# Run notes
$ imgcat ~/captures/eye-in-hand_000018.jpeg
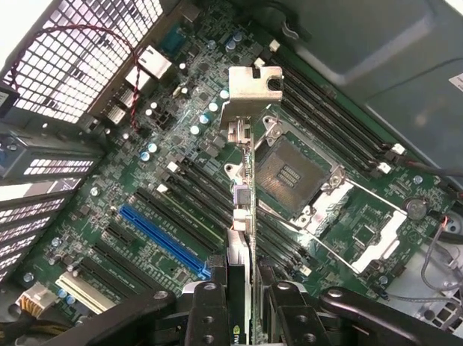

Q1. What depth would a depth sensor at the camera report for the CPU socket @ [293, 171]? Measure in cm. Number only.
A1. 27.1

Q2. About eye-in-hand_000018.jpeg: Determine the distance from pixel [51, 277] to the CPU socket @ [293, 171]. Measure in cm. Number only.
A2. 24.4

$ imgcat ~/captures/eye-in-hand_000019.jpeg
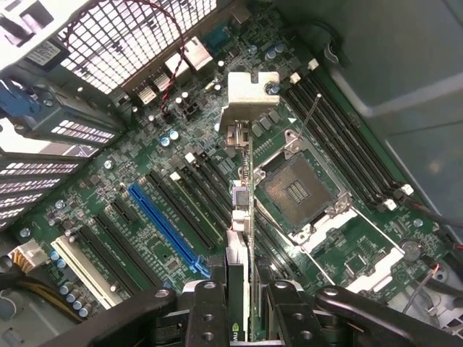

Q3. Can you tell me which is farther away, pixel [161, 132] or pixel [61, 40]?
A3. pixel [161, 132]

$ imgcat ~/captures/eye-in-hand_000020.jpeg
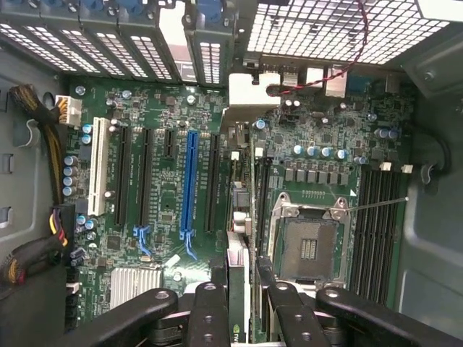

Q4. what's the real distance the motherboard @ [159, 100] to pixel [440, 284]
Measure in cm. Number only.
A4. 28.5

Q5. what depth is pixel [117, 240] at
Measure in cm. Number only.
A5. 26.2

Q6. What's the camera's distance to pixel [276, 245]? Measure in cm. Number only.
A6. 26.7

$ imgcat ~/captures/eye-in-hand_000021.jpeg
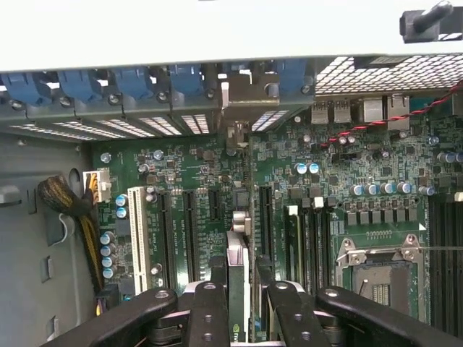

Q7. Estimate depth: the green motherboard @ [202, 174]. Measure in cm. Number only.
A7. 23.2

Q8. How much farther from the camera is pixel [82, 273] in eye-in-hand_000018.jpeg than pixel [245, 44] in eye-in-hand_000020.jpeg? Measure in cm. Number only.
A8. 5.5

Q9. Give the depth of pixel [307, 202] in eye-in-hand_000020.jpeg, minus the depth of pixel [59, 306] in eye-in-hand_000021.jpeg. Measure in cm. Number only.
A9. 8.4

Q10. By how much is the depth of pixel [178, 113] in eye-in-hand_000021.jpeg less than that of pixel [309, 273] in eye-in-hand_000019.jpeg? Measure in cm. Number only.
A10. 14.2

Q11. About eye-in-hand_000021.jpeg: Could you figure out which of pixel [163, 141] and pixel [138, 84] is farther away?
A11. pixel [163, 141]

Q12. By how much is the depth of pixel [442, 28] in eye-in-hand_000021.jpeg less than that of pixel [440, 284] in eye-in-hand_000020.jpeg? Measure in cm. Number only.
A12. 14.4

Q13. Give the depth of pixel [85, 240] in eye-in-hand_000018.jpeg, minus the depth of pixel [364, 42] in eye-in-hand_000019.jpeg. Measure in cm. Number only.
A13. 6.1

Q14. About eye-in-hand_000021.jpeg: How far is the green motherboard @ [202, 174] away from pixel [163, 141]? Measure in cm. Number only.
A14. 4.1

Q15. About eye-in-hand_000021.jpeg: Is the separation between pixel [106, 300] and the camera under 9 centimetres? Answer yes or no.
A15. No.

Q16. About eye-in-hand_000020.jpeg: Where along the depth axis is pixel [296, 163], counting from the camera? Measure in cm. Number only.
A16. 26.6

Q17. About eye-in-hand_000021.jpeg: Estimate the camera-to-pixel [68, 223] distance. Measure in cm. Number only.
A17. 18.5

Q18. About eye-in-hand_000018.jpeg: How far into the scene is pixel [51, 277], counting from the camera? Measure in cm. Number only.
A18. 26.9

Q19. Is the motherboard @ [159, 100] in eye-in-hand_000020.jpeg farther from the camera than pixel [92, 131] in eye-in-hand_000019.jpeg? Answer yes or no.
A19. Yes.

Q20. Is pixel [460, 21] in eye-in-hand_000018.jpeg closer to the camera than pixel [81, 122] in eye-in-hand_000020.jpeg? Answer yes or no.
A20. Yes.

